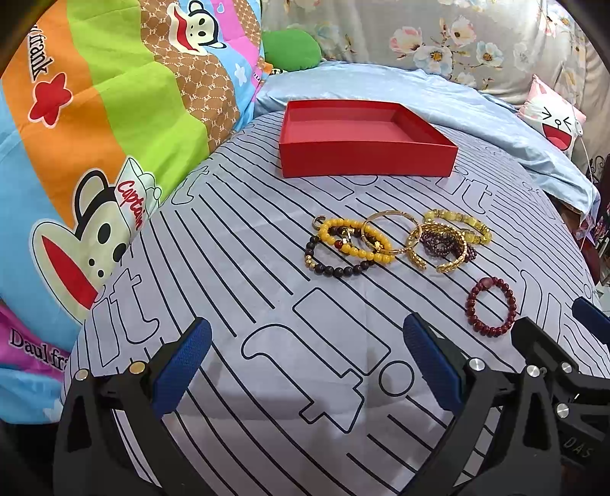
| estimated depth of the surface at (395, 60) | 34.8 inches |
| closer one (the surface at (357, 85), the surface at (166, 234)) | the surface at (166, 234) |
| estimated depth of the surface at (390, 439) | 4.1 inches |
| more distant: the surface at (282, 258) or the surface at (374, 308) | the surface at (282, 258) |
